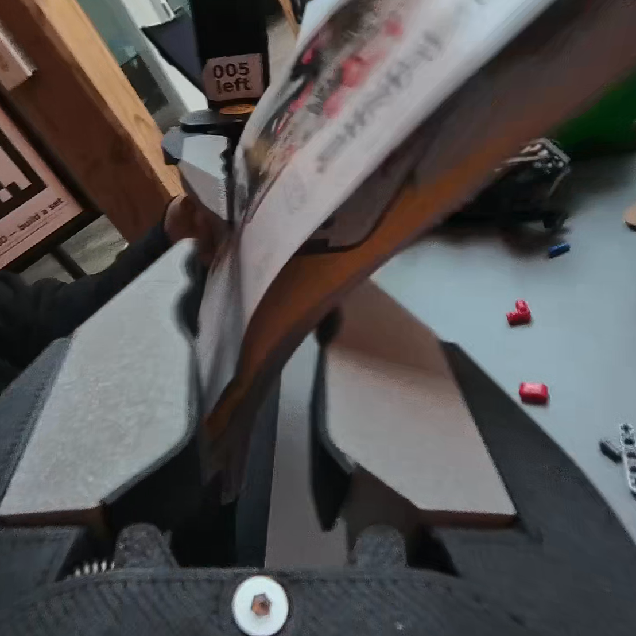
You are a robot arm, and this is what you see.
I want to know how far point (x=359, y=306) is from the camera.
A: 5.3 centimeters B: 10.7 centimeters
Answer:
B: 10.7 centimeters
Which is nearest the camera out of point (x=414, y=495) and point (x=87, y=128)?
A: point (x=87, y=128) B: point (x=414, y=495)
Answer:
B: point (x=414, y=495)
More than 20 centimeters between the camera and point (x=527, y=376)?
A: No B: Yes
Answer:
B: Yes
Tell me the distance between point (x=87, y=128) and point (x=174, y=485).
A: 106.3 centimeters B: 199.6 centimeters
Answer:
A: 106.3 centimeters
